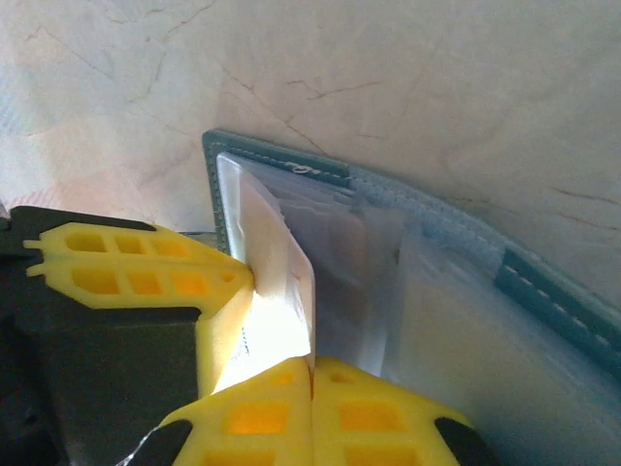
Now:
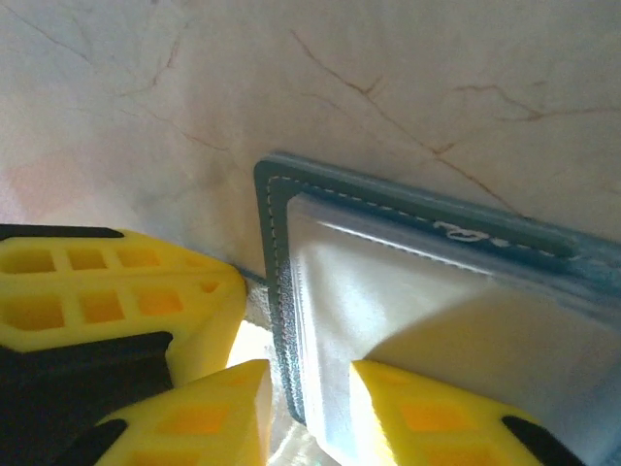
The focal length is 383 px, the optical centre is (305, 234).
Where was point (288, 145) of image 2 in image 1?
[220, 126]
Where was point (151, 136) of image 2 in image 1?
[147, 129]
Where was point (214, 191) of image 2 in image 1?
[184, 166]
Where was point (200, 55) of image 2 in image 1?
[172, 72]
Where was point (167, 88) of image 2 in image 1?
[155, 95]
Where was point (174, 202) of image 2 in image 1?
[161, 179]
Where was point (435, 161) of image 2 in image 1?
[287, 128]
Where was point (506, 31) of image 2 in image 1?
[299, 51]
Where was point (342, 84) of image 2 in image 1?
[240, 85]
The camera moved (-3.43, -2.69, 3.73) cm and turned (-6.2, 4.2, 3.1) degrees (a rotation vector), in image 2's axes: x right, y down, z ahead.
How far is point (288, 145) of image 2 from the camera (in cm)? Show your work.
Same point in image 1: (220, 126)
Lens distortion: small
With the camera's turn undone = (220, 126) rotated by (6.2, -4.2, -3.1) degrees = (179, 83)
Shift in x = 179 - 288 = -109 px
Pixels from centre = 179 - 305 = -126 px
Depth = (focal length * move right - pixels from centre * move ahead) / shift = (383 * (-3.43) - (-126) * 3.73) / (-109) = (-1313.69 - (-469.98)) / (-109) = -843.71 / (-109) = 7.7 cm
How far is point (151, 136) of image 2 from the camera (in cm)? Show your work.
Same point in image 1: (147, 129)
Lens distortion: small
With the camera's turn undone = (147, 129) rotated by (6.2, -4.2, -3.1) degrees = (99, 89)
Shift in x = 99 - 151 = -52 px
Pixels from centre = 99 - 305 = -206 px
Depth = (focal length * move right - pixels from centre * move ahead) / shift = (383 * (-3.43) - (-206) * 3.73) / (-52) = (-1313.69 - (-768.38)) / (-52) = -545.31 / (-52) = 10.5 cm
